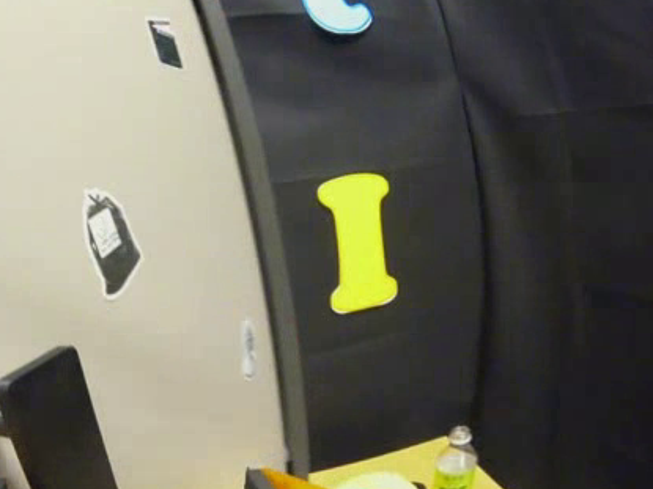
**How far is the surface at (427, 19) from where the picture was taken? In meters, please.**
Roughly 1.111 m from the viewpoint.

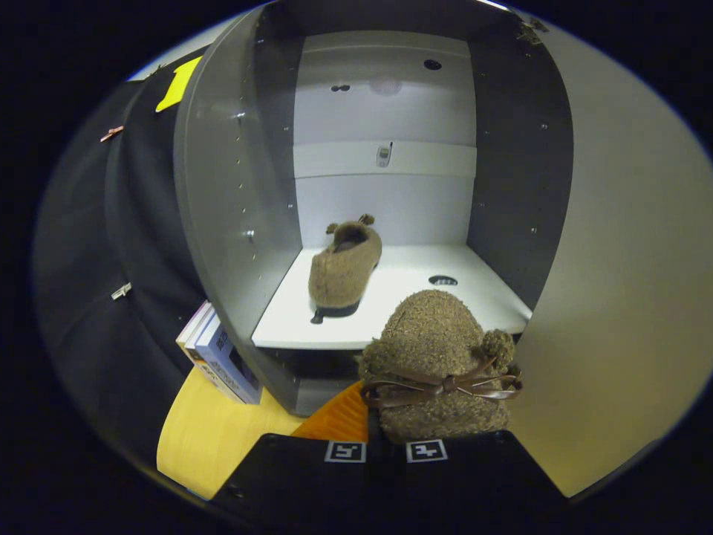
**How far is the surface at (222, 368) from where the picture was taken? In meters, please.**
Roughly 0.368 m from the viewpoint.

